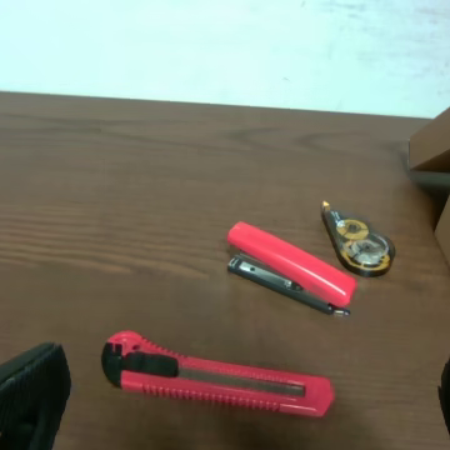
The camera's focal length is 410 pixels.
(1) What's the approach-axis offset to the red box cutter located at x=145, y=369 from the fingertips (inches)?
Solution: 4.4
(2) For the red box cutter located at x=145, y=369, what's the left/right correction for the gripper (inches)? Count right as positive.
Solution: -2.6
